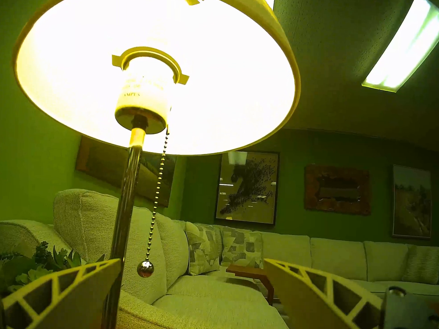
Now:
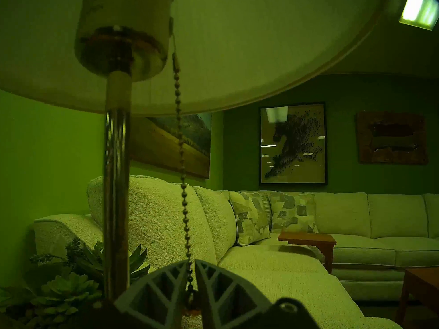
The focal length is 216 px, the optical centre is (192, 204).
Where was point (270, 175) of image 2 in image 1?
[224, 212]
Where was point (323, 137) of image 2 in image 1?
[275, 183]
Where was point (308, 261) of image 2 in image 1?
[252, 293]
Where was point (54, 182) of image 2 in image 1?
[22, 188]
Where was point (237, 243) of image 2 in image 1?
[187, 272]
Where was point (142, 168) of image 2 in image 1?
[103, 187]
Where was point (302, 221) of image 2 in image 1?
[250, 257]
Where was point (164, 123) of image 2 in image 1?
hidden
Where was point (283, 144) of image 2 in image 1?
[239, 185]
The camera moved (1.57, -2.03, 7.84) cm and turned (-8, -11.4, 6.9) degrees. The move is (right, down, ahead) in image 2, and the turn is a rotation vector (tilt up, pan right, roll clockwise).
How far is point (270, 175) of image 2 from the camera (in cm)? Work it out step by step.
Match in image 1: (224, 212)
Lens distortion: small
With the camera's turn undone = (224, 212) rotated by (8, 11.4, -6.9) degrees = (269, 175)
Shift in x = 269 - 270 = -1 px, too small to triangulate
Estimated depth ≈ 260.0 cm
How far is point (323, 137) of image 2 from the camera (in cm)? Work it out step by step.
Match in image 1: (275, 183)
Lens distortion: too large to triangulate
Estimated depth ≈ 235.7 cm
